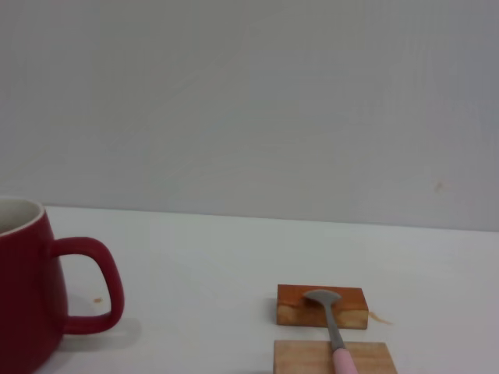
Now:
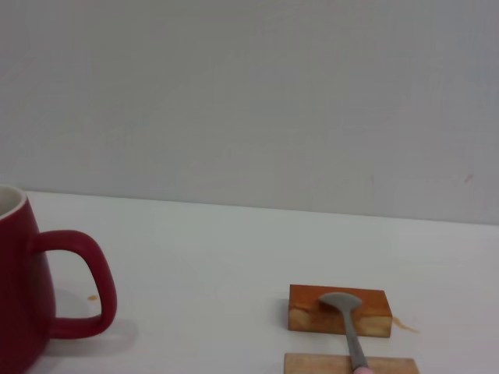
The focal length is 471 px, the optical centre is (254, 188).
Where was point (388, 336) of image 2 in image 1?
[365, 327]
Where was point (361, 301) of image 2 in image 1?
[340, 297]
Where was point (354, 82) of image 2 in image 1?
[333, 100]
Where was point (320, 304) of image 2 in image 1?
[304, 300]
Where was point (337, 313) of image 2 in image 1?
[320, 307]
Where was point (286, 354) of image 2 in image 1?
[275, 341]
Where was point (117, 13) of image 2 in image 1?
[114, 38]
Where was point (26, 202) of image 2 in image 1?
[44, 213]
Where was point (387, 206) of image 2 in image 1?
[365, 213]
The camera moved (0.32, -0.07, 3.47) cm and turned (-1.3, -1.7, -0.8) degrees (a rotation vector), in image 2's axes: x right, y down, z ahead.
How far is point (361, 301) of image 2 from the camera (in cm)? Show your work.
Match in image 1: (340, 297)
Lens distortion: small
With the camera's turn undone = (340, 297) rotated by (1.3, 1.7, 0.8) degrees = (353, 288)
Disparity in y = 288 - 301 = -13 px
Pixels from centre = 288 - 188 = 100 px
Depth = (focal length * move down - pixels from centre * move ahead) / disparity = (471 * (-0.07) - 100 * 3.47) / (-13) = (-32.97 - 347) / (-13) = -379.97 / (-13) = 29.2 cm
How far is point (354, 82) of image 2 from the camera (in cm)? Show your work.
Match in image 1: (333, 100)
Lens distortion: small
With the camera's turn undone = (333, 100) rotated by (1.3, 1.7, 0.8) degrees = (349, 90)
Disparity in y = 90 - 82 = 8 px, too small to triangulate
Depth by eye ≈ 41.4 cm
